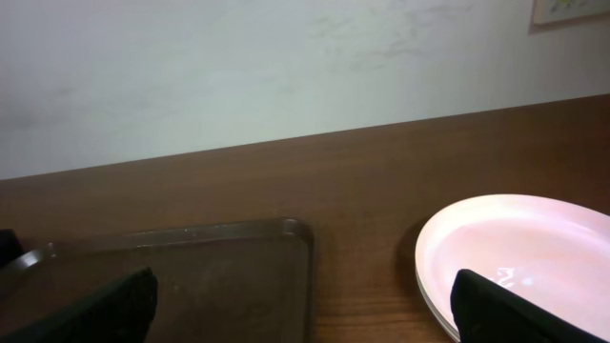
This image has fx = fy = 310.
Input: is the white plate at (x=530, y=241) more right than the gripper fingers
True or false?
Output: True
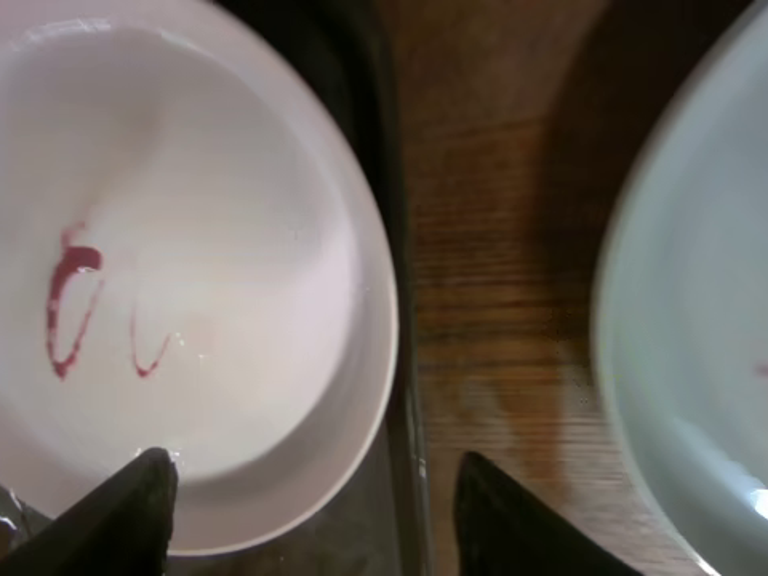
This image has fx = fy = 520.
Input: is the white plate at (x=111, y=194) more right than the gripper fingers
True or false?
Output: False
